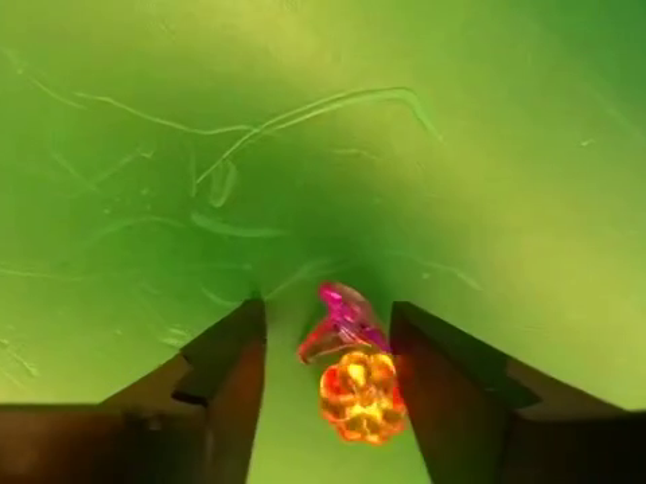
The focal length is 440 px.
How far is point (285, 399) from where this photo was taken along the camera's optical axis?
0.347 feet

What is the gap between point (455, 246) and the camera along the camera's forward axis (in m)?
0.102

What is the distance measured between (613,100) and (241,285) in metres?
0.090

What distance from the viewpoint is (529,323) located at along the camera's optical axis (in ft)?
0.358

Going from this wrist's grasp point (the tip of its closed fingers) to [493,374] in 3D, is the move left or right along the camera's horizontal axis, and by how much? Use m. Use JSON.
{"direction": "right", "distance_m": 0.023}

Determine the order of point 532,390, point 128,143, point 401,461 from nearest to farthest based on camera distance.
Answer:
point 532,390 < point 128,143 < point 401,461

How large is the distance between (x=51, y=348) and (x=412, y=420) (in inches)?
3.20

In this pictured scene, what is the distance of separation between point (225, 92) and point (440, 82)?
0.145 ft

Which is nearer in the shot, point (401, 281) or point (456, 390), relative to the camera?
point (456, 390)

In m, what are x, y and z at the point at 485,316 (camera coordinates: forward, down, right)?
(0.107, 0.018, 0.039)

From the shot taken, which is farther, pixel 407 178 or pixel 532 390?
pixel 407 178

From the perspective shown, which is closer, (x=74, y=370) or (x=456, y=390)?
(x=456, y=390)

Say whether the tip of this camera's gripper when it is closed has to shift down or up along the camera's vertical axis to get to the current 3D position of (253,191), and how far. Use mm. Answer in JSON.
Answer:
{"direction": "up", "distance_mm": 30}

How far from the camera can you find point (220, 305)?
9.8cm

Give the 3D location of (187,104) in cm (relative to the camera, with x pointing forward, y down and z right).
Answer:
(8.6, -2.8, -2.7)

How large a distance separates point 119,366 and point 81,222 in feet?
0.114

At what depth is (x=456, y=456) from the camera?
72 millimetres

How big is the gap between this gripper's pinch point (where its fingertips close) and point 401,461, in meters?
0.043

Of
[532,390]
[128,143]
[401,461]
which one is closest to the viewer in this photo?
[532,390]

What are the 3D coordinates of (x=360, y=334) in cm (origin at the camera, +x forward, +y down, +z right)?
(10.0, 2.1, 0.8)

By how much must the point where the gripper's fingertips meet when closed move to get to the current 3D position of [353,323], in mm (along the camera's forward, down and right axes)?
(-10, -1, 4)

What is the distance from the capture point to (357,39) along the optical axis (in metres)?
0.088

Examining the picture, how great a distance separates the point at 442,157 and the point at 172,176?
2.27 inches

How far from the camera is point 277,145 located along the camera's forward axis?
9.1 cm

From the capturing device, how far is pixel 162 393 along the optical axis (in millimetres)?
60

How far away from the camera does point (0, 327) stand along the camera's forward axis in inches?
3.62
